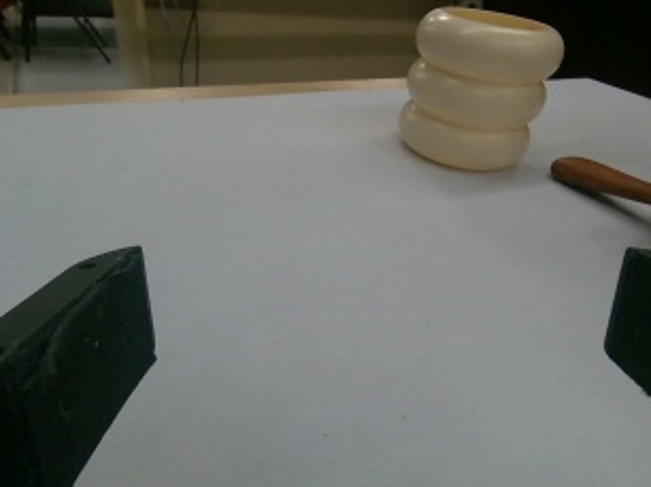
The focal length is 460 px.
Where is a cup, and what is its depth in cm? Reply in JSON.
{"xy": [479, 90], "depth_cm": 31.2}
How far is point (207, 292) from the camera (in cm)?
20.9
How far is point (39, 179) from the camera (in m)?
0.273
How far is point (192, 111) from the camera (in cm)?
39.2
